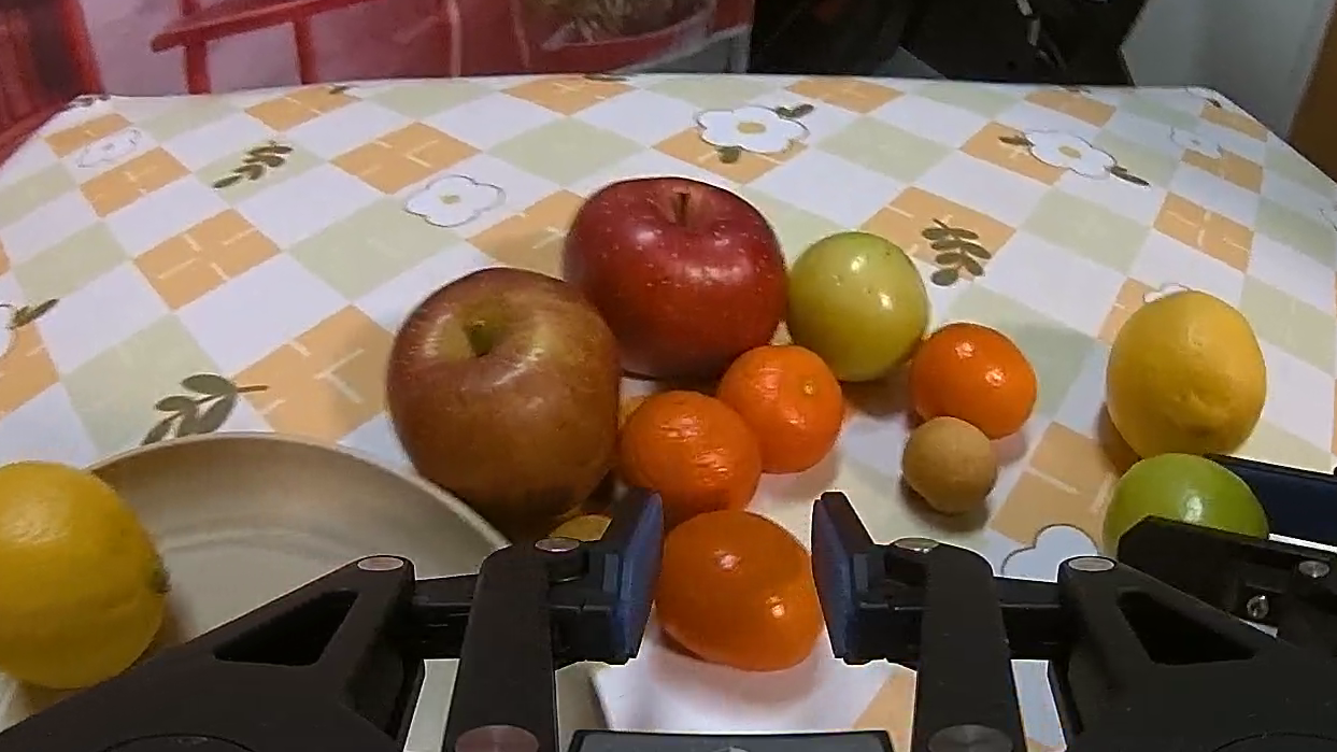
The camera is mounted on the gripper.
[request] Let me know whether the brownish apple @ (500, 391) exceeds 0.029 meters in width. Answer yes or no.
[reply] Yes
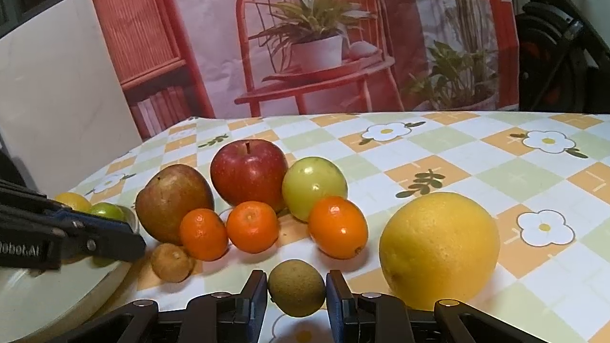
[request] Let me know whether the green fruit @ (295, 283) exceeds 0.05 meters in width. Answer yes or no.
[reply] No
